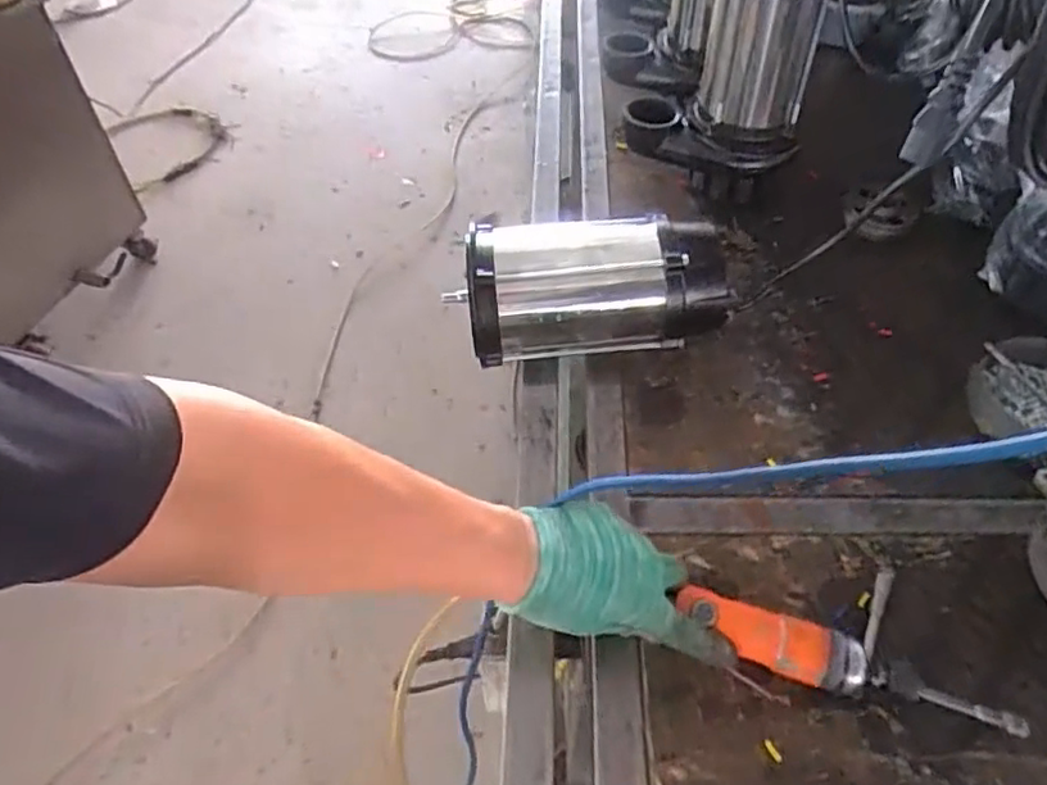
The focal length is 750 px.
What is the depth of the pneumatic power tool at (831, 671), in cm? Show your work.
Opposite edges: (679, 608), (1026, 724)
Actual size across the line of sight ≈ 27.2 cm
Size in the image = √((1026 − 679)² + (724 − 608)²) = 366 px
Depth = focal length × actual size / size in the image = 750 × 27.2 / 366 = 55.7 cm
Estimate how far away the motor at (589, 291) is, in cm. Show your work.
Opposite edges: (443, 299), (726, 266)
Actual size across the line of sight ≈ 29.1 cm
Size in the image = √((726 − 443)² + (299 − 266)²) = 285 px
Depth = focal length × actual size / size in the image = 750 × 29.1 / 285 = 76.6 cm
